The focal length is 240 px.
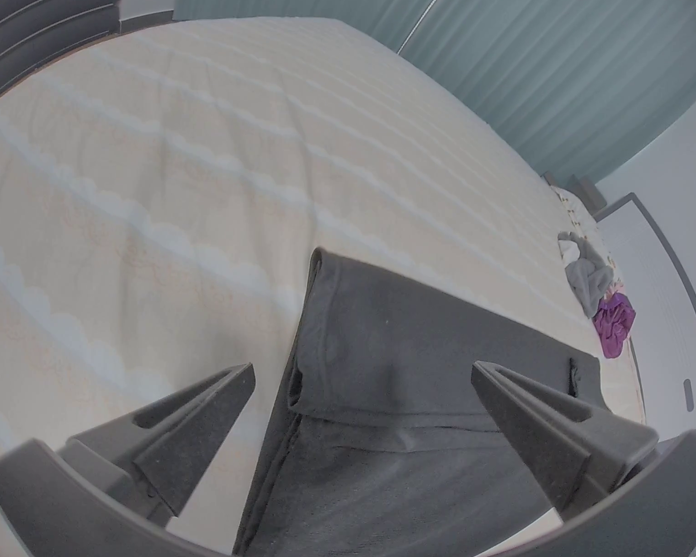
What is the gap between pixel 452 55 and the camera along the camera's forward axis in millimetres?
888

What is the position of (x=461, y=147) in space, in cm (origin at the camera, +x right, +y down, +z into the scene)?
(25.7, -29.2, 45.2)

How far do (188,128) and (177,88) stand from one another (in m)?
0.08

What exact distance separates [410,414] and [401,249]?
0.14 meters

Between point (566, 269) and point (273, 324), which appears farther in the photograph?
point (566, 269)

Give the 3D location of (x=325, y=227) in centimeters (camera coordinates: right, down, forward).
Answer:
(-1.8, -3.9, 18.1)

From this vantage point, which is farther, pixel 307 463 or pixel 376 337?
pixel 376 337

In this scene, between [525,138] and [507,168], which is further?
[525,138]

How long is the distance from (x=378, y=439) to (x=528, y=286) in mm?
339

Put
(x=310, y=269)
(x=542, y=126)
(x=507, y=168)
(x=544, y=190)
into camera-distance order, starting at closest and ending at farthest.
1. (x=310, y=269)
2. (x=507, y=168)
3. (x=544, y=190)
4. (x=542, y=126)

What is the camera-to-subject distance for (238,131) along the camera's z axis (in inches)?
7.04

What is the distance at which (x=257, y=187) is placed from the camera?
0.16 metres

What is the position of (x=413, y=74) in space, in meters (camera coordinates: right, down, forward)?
(0.234, -0.751, 0.668)

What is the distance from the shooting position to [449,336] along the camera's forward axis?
0.17 m

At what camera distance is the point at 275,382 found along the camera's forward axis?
0.405ft

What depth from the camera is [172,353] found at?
10.2cm

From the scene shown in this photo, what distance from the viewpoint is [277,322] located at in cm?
13.7

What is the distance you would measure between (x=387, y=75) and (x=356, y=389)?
2.323ft

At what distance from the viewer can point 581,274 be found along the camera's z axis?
0.43 metres

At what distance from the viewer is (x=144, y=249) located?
4.37 inches

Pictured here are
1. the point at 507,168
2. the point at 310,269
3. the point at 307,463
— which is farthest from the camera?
the point at 507,168

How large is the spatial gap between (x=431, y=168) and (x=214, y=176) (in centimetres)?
29.2

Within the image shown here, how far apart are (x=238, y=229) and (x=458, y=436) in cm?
20.6
